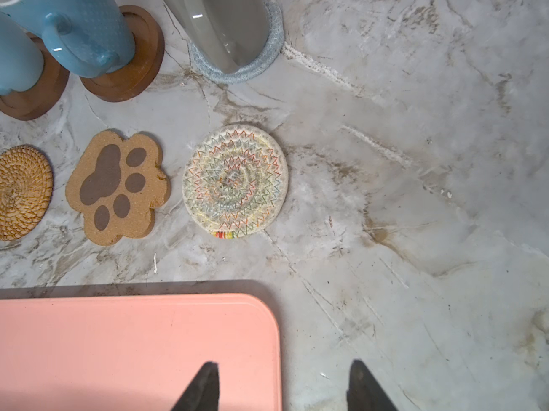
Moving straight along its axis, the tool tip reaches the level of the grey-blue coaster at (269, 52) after 10 inches.
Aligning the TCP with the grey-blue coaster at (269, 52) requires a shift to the left.
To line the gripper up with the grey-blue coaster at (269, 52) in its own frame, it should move 1 inch left and 4 inches up.
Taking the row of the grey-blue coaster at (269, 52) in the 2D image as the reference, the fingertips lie below it.
